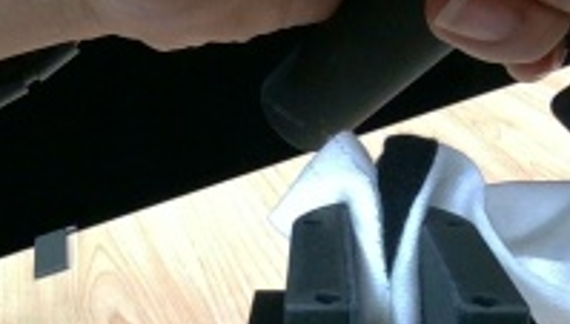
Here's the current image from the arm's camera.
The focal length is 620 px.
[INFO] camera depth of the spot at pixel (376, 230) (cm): 12.5
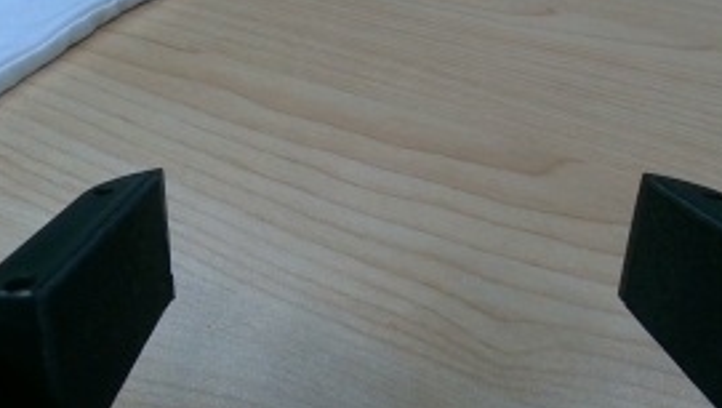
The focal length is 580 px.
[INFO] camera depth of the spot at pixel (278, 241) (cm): 15.2
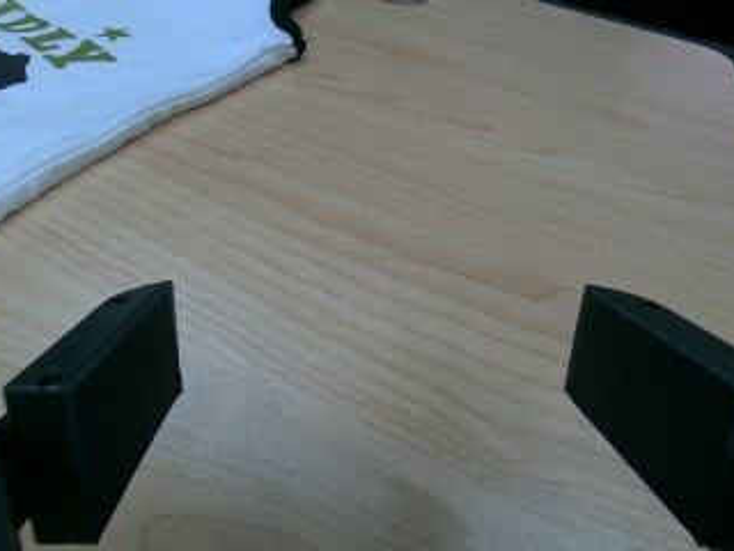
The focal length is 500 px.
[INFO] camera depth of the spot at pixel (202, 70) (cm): 23.7
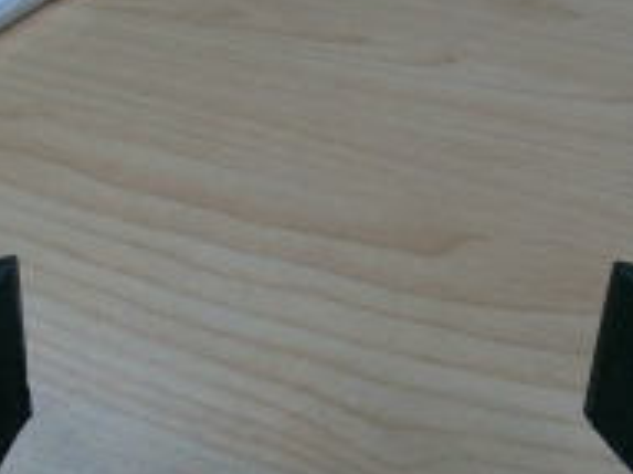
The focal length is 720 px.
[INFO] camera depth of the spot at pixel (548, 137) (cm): 23.4
